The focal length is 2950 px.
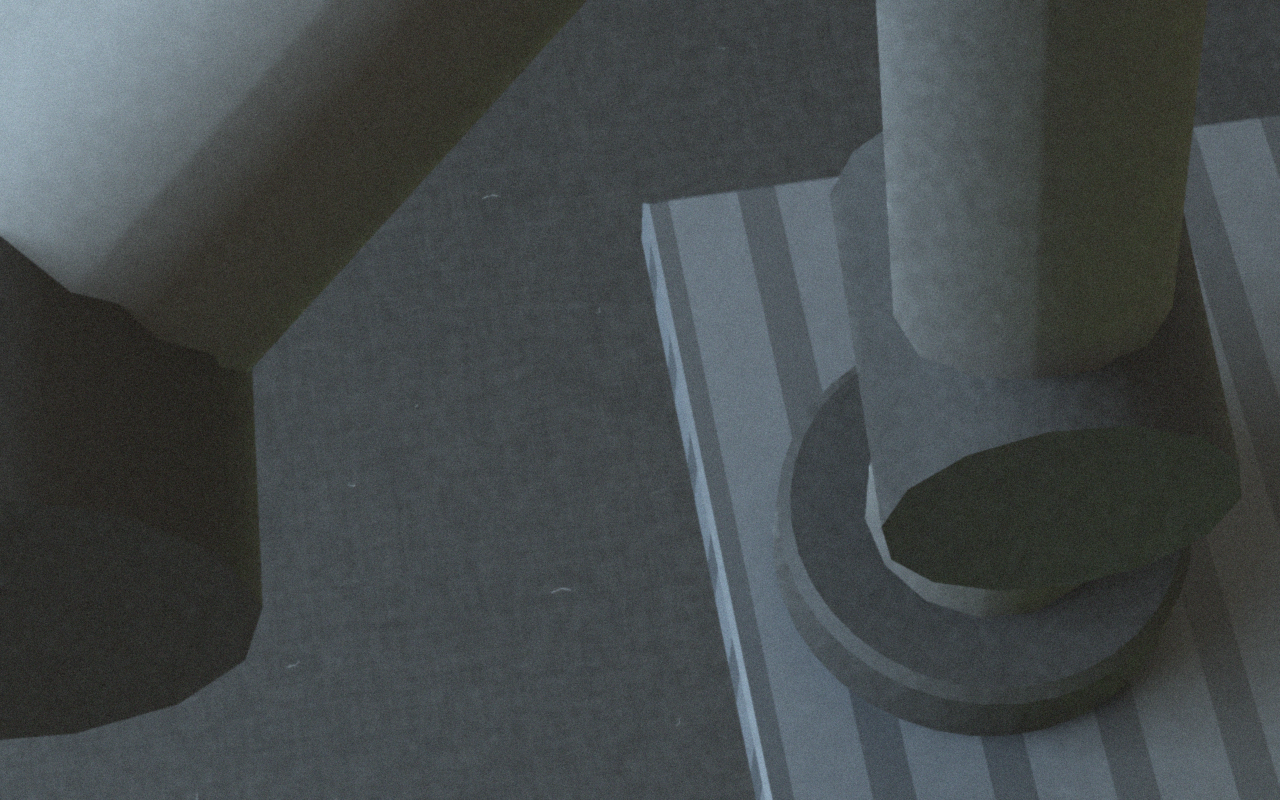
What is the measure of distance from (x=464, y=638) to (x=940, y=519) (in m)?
0.99

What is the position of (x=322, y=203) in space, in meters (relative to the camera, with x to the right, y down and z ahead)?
(-0.056, -0.035, 0.522)

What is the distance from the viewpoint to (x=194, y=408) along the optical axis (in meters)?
0.52

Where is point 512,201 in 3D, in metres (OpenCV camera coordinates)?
(-0.085, -0.132, 1.960)

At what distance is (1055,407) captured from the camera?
809mm

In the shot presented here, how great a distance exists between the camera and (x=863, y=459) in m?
0.98

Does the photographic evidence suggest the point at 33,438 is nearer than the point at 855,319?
Yes

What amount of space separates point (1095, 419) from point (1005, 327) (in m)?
0.04

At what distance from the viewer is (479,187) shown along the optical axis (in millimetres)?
1965

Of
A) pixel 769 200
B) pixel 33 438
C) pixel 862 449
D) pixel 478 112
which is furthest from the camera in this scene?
pixel 769 200

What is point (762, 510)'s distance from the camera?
1.01m

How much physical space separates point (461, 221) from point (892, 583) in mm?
1026

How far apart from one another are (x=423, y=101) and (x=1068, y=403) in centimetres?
33.5

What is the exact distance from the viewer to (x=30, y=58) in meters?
0.51

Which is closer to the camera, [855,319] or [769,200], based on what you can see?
[855,319]

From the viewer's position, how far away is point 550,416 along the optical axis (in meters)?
1.88

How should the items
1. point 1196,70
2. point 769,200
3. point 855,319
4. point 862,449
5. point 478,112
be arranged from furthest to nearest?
point 769,200 → point 862,449 → point 855,319 → point 1196,70 → point 478,112

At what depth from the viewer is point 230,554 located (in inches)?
20.48

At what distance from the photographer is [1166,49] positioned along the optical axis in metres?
0.69

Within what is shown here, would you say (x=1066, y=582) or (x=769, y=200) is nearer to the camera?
(x=1066, y=582)

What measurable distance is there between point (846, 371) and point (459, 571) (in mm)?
821

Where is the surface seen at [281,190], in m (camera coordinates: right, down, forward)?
(-0.063, -0.037, 0.514)

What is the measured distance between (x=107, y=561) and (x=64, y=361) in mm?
36
